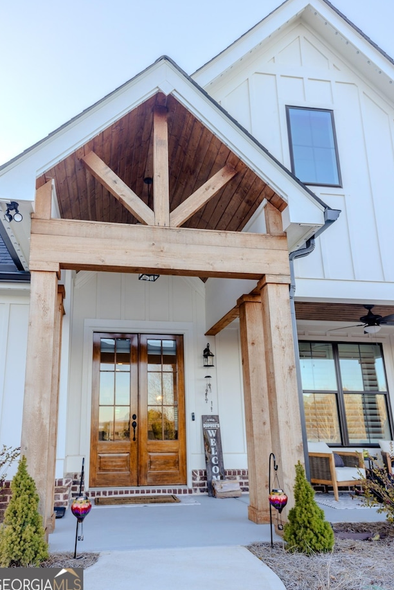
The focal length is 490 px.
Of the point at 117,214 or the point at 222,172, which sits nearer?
the point at 222,172

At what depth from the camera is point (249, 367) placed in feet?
17.9

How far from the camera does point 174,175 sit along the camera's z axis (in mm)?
6204

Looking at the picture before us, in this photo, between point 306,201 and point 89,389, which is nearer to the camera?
point 306,201

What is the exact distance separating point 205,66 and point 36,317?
15.0 feet

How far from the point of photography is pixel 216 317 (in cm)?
715

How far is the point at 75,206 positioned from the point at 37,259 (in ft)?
5.40

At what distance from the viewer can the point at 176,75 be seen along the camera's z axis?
4.61 meters

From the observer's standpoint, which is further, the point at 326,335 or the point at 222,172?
the point at 326,335

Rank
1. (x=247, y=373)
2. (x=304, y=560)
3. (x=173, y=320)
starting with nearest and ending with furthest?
(x=304, y=560) → (x=247, y=373) → (x=173, y=320)

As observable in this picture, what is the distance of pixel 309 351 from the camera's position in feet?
28.0

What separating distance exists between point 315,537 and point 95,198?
4396mm

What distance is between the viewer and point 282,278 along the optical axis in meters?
4.70

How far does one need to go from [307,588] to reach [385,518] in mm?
2509

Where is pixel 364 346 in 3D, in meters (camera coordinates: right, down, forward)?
(3.00, 0.91, 8.78)

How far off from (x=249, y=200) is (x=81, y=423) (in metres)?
4.04

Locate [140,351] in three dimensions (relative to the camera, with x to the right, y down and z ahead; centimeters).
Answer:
(-88, 88, 765)

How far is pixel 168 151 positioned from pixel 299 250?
5.94 ft

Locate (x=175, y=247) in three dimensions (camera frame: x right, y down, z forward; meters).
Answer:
(-0.20, -0.44, 4.55)

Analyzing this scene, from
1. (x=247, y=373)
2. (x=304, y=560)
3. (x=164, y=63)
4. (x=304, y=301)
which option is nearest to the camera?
(x=304, y=560)

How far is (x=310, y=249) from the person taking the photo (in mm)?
5531

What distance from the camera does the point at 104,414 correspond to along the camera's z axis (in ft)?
24.0

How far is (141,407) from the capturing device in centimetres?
742
